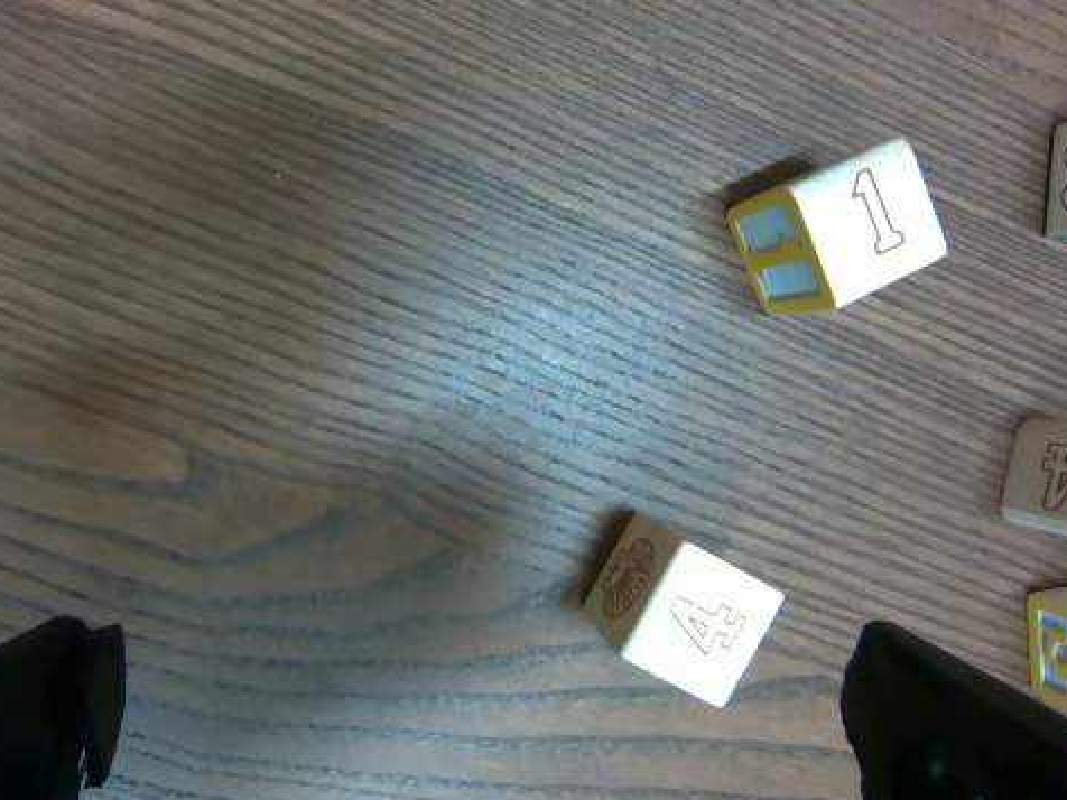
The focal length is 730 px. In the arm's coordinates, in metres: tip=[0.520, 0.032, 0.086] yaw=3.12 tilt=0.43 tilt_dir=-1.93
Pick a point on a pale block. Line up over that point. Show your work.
Pale block: pixel (680, 608)
Spot straight below the gripper: (397, 523)
Error right in the image ≈ 0.060 m
Error up in the image ≈ -0.015 m
Image right, in the arm's axes = (cos(yaw), sin(yaw)) = (cos(3.12), sin(3.12)) = (-1.000, 0.022)
Image up, in the arm's axes = (-sin(yaw), cos(yaw)) = (-0.022, -1.000)
Move = error right × image right + error up × image up = 0.060 × (-1.000, 0.022) + (-0.015) × (-0.022, -1.000) = (-0.060, 0.016) m
New position = tip + move = (0.520, 0.032) + (-0.060, 0.016) = (0.460, 0.048) m
Length of the move = √((-0.060)² + 0.016²) = 0.062 m
Lined up before the move (within 0.02 m)? 0.062 ≥ 0.02, so no
